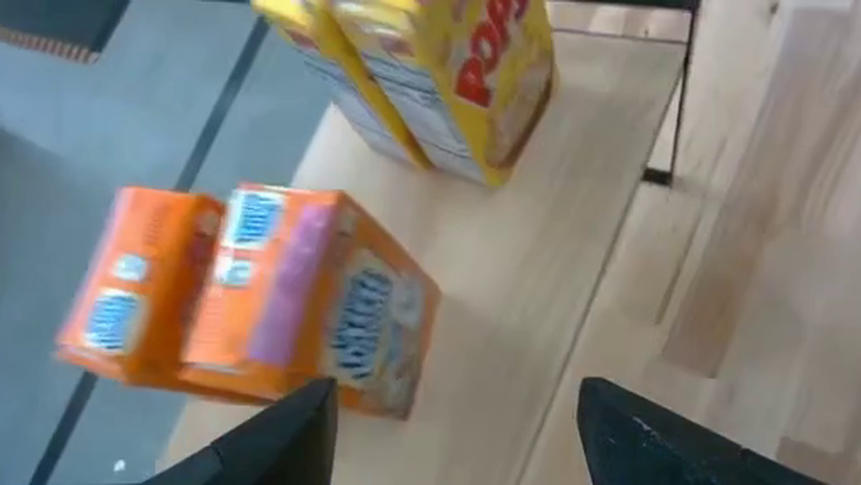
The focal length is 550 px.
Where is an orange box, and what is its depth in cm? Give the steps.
Pixel: (129, 321)
Endpoints: (123, 380), (154, 190)
Size in pixels = sqrt((154 - 123)^2 + (380 - 190)^2) = 193 px
Actual size ≈ 7.0 cm
Distance = focal length * actual size / size in pixels = 550 * 7.0 / 193 = 19.9 cm
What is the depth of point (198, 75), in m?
1.981
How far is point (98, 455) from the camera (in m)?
1.672
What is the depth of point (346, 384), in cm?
21.3
